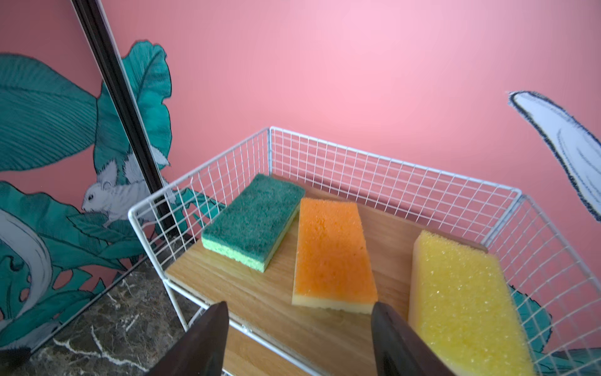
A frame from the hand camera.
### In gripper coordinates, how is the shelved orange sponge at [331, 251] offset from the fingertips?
0.033m right, 0.045m down and 0.092m forward

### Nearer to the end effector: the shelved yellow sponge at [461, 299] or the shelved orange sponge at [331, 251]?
the shelved orange sponge

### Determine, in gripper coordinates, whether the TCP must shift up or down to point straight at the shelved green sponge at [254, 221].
down

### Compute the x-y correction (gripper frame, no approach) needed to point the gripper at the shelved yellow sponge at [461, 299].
0.131m right and 0.057m down

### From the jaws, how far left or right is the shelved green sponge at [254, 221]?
0.043m left

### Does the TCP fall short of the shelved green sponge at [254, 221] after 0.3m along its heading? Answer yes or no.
no

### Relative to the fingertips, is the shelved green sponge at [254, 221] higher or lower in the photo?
higher

